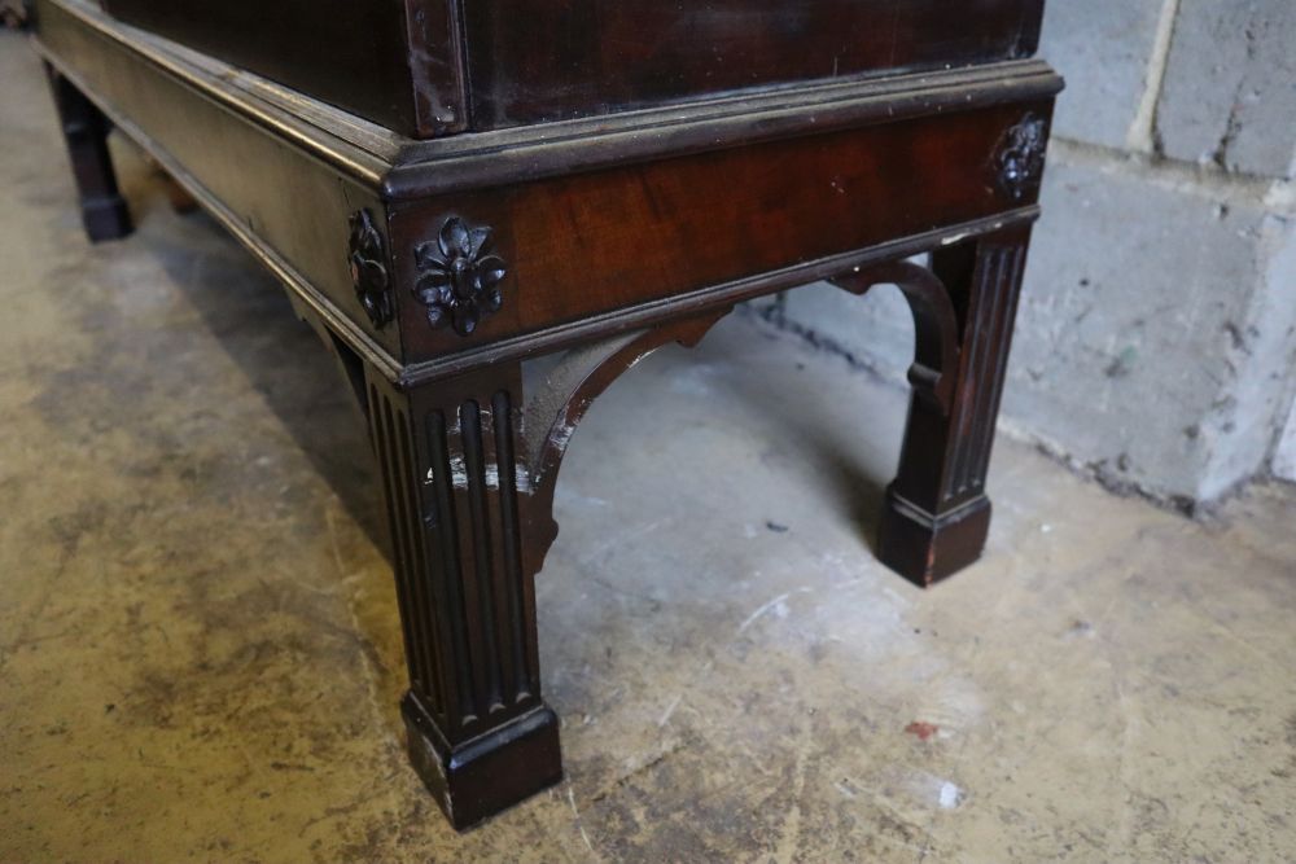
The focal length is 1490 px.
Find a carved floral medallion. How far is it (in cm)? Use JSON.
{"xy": [459, 276], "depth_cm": 76.1}
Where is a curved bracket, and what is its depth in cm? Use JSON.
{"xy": [577, 400], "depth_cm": 86.4}
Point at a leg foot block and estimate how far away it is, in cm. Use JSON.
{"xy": [485, 763], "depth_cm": 92.7}
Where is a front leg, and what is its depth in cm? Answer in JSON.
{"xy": [484, 558], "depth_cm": 87.7}
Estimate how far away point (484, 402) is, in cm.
82.0
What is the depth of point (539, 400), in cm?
85.3
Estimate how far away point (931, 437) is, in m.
1.109
